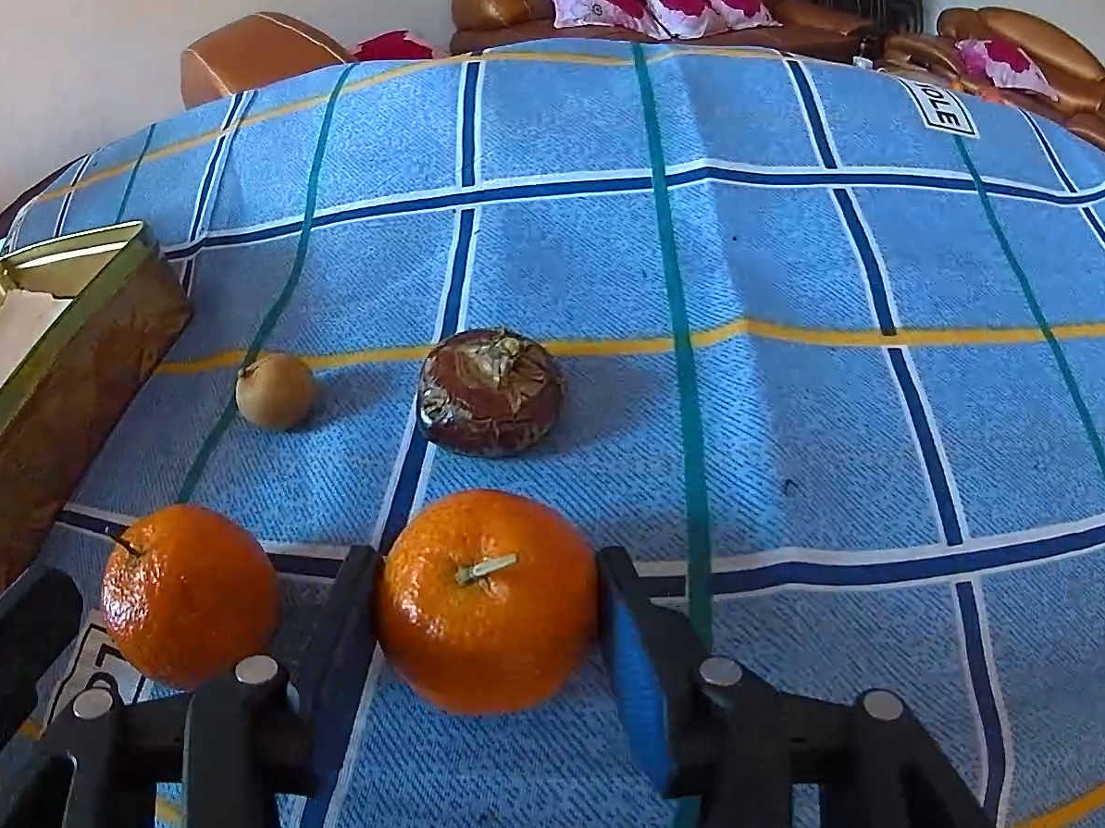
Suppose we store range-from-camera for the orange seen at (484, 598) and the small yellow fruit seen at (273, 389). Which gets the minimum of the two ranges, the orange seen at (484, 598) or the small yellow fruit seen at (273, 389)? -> the orange
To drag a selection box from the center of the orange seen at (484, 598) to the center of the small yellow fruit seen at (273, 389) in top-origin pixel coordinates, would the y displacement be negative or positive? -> negative
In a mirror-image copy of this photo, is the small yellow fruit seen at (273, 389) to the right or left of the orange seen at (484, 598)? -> right
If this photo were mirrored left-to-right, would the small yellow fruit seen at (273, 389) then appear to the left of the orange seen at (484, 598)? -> no
